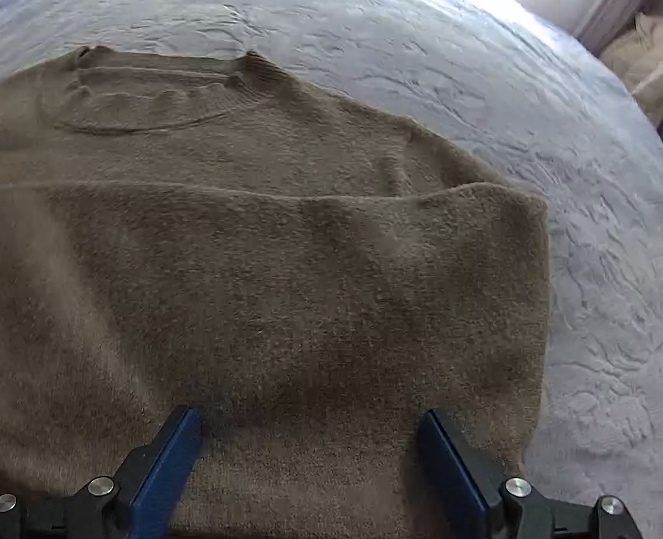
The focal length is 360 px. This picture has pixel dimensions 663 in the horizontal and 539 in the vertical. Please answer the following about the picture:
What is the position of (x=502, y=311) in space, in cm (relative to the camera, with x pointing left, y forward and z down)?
(-6.9, 13.2, 1.5)

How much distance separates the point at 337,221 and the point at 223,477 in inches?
4.04

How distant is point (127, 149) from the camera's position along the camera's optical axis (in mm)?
162

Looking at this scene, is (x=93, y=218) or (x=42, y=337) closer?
(x=42, y=337)

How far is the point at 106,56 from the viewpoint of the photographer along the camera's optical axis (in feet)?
0.665

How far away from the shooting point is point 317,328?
124 mm

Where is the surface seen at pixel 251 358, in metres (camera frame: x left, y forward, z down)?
(0.027, 0.120, 0.030)

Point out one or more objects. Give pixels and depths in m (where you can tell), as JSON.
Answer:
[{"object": "tan knit sweater", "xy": [178, 169], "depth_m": 0.158}, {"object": "lavender bedspread", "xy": [640, 304]}]

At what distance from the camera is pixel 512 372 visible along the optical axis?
0.410ft

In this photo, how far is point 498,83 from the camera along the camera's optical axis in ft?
0.812

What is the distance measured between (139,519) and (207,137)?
6.67 inches

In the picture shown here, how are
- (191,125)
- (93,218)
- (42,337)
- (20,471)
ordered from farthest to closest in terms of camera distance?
(191,125) > (93,218) > (42,337) > (20,471)

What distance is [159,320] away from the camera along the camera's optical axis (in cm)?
12.1

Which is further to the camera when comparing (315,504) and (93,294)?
(93,294)

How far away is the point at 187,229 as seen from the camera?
0.135m

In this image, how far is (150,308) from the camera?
122 millimetres

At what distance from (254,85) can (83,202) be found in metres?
0.117

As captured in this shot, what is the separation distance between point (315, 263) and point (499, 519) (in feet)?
0.342
